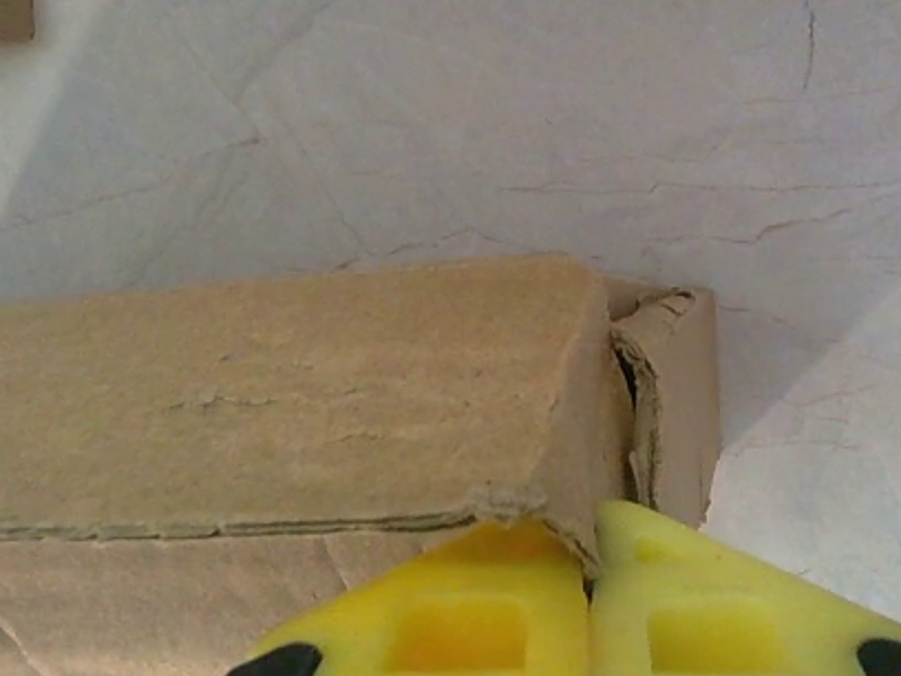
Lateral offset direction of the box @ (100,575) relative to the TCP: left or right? Left.
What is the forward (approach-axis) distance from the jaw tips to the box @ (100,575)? About 0.5 centimetres.
